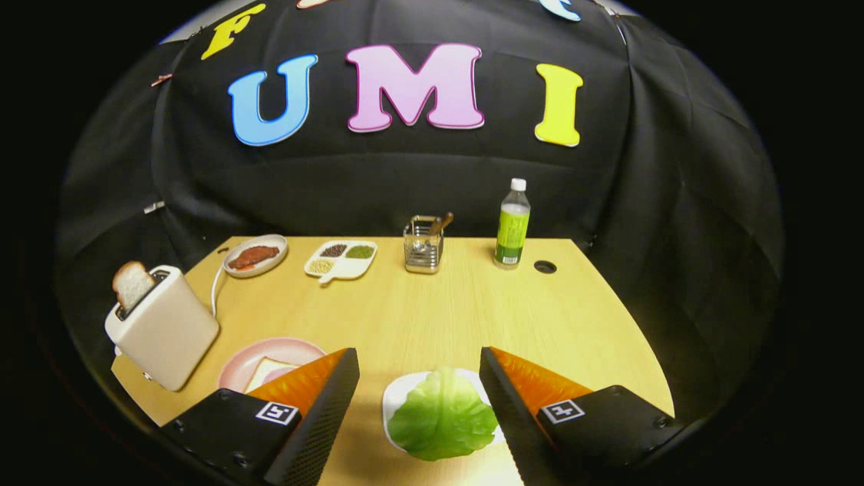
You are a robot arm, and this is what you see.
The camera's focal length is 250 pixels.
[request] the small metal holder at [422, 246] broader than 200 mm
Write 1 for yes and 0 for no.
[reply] 0
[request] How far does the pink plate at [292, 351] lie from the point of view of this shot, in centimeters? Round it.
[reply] 31 cm
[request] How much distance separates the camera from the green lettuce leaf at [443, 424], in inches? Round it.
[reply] 9 in
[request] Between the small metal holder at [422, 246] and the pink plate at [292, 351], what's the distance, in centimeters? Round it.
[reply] 34 cm
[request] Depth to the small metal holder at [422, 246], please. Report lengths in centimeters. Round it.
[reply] 52 cm
